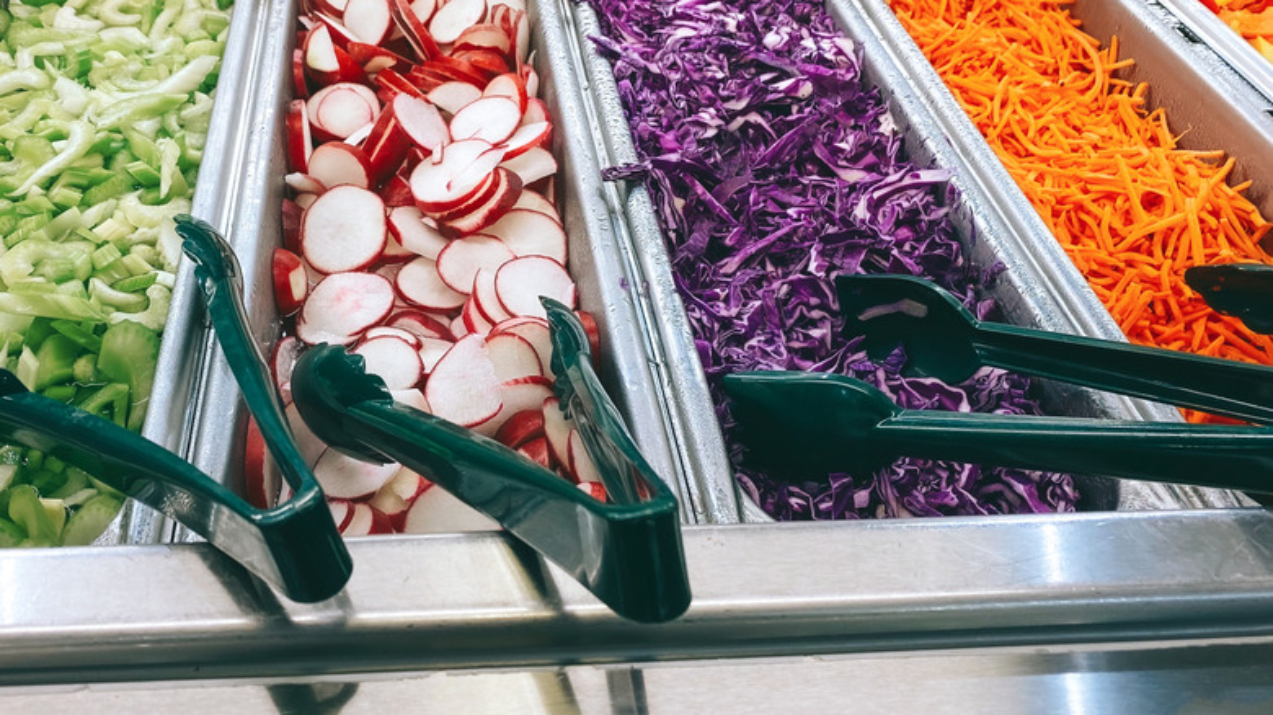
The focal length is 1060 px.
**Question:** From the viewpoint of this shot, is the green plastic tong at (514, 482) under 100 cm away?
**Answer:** yep

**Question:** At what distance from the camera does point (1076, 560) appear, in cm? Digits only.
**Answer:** 55.1

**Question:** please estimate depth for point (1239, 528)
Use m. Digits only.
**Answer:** 0.579

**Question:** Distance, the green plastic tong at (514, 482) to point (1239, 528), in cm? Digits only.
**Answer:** 40.3

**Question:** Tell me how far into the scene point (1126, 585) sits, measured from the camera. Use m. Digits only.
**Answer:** 0.544

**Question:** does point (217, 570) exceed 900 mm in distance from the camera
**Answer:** nope

